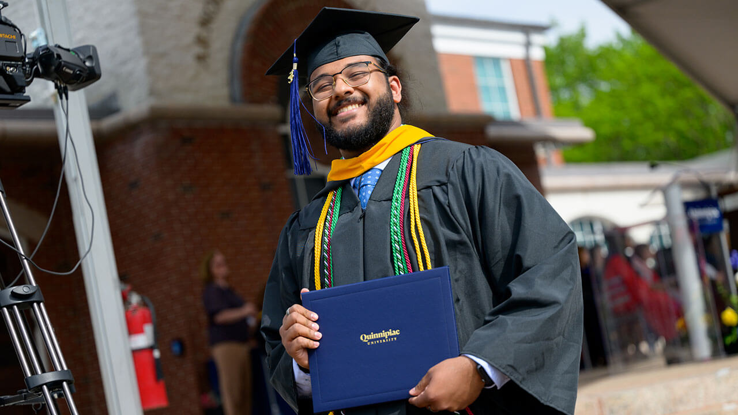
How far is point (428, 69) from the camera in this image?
10273 mm

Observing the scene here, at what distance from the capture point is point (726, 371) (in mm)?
5500

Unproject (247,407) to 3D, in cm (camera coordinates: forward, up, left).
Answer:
(712, -182, 110)

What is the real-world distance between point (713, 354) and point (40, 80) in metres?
7.28

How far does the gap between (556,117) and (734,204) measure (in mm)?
15351

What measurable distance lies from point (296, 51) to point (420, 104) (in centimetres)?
49

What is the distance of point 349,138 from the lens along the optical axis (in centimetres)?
228

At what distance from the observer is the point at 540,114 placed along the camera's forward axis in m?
23.2

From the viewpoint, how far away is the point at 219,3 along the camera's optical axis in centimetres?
819

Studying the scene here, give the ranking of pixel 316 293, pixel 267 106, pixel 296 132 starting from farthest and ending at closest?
pixel 267 106
pixel 296 132
pixel 316 293

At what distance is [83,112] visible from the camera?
3803 millimetres

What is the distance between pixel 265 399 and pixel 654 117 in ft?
84.3

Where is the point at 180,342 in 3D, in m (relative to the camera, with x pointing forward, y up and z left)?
(7.25, -1.25, 1.75)

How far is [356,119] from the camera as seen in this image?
7.45 ft

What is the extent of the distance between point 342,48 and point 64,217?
6.29 m

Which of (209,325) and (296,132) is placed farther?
(209,325)

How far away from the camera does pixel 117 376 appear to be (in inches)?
145

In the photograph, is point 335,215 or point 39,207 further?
point 39,207

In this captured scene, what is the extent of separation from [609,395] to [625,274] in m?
4.29

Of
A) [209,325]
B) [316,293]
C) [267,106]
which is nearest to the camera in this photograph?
[316,293]

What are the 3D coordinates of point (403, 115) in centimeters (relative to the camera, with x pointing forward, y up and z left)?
(257, 30, -11)

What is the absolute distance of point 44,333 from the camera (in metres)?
2.69

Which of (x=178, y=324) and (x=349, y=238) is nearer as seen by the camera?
(x=349, y=238)
